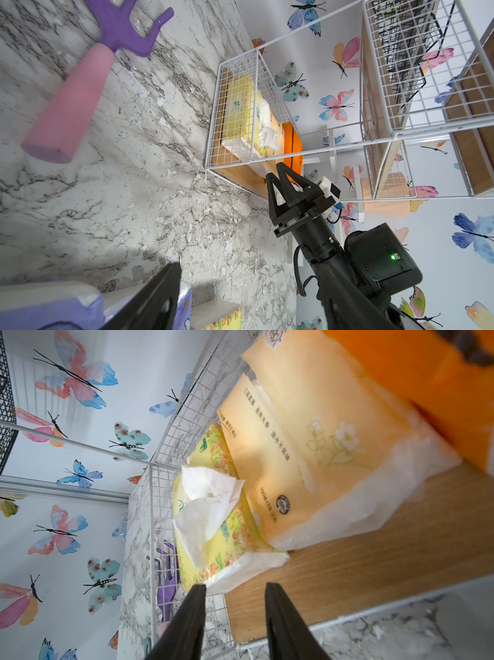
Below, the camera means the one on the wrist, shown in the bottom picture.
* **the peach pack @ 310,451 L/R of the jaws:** Right.
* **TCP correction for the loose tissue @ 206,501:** 2 centimetres left; 2 centimetres up.
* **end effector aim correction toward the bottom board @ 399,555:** 9 centimetres right; 1 centimetre up.
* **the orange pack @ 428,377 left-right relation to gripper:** Right.
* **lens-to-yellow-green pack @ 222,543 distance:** 13 centimetres.
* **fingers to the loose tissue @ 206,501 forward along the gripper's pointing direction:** 6 centimetres.
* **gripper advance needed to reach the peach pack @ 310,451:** 3 centimetres.
